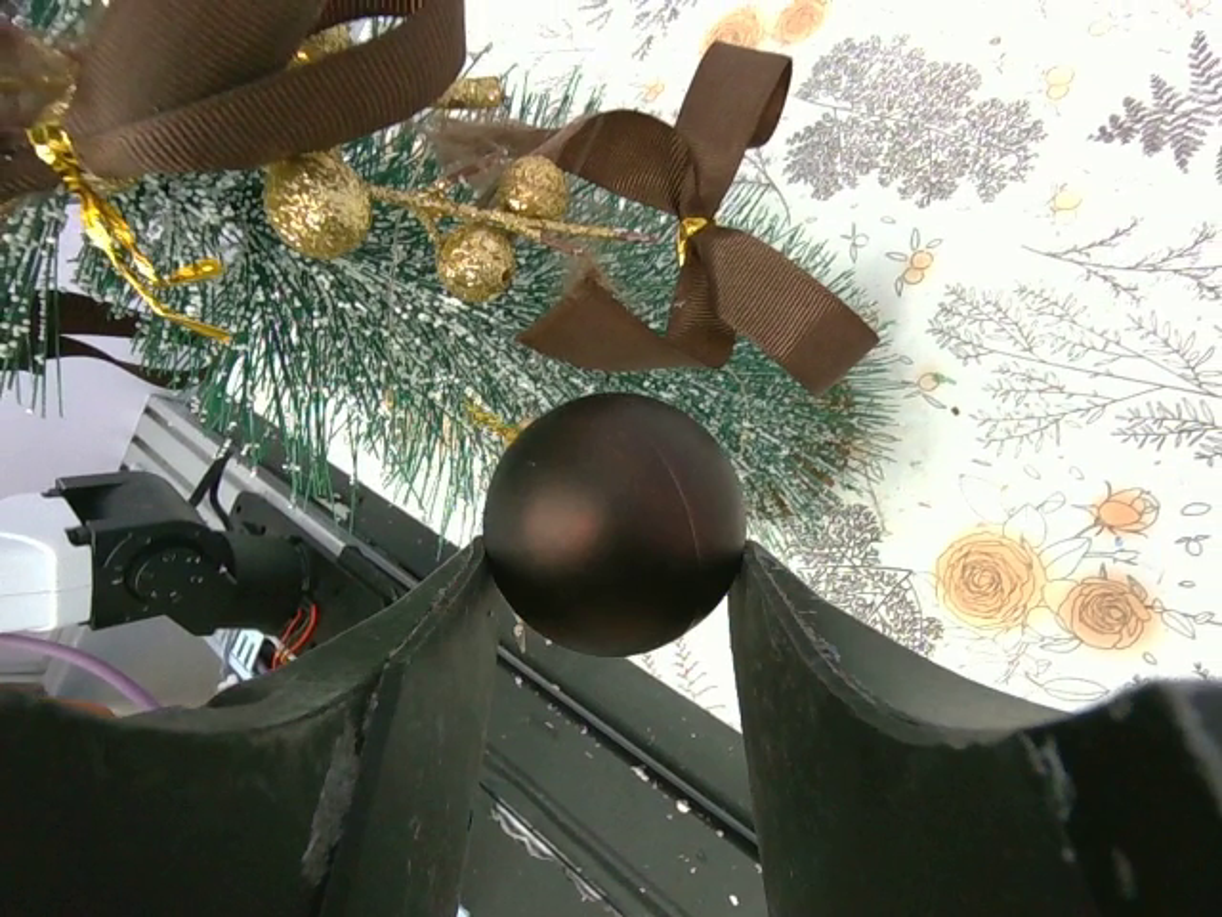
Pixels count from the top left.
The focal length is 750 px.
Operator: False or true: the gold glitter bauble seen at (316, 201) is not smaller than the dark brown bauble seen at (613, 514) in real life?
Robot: False
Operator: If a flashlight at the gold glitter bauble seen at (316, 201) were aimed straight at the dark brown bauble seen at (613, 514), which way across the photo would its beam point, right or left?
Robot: Right
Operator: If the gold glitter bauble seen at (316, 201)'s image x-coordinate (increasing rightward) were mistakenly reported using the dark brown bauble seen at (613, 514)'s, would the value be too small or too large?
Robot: Too large
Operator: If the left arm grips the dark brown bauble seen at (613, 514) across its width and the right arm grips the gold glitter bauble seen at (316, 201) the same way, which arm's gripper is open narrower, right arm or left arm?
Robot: Right arm
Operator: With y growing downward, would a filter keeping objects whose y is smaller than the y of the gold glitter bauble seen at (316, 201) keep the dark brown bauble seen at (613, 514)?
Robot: No
